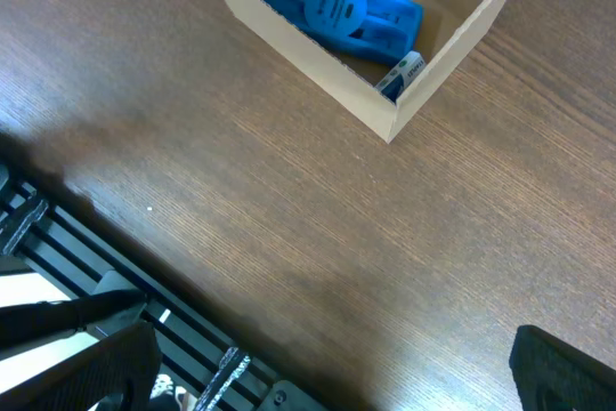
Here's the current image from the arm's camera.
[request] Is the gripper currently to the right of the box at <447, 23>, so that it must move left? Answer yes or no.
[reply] No
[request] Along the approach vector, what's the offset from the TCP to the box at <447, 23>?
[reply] 30.2cm
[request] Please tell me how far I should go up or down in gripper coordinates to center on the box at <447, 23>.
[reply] 8.2cm up
